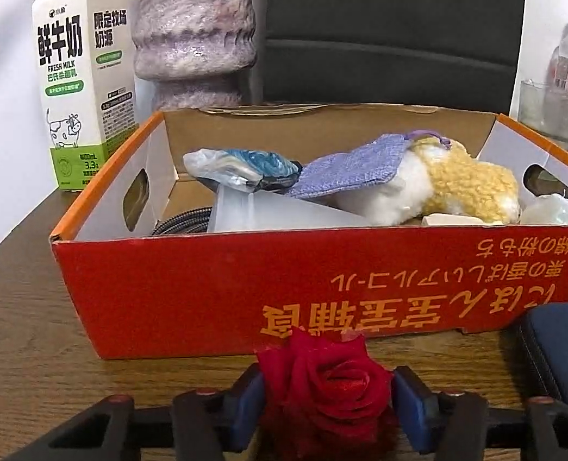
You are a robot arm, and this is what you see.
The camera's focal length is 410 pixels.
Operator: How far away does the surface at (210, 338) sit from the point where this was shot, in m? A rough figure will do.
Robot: 0.18 m
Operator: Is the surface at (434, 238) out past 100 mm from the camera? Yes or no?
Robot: yes
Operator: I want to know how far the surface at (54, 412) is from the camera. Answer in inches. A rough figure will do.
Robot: 6 in
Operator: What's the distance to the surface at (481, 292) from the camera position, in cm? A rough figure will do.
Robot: 17 cm
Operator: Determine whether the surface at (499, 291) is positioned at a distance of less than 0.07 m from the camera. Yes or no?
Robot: no
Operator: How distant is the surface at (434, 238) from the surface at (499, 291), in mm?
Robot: 55 mm
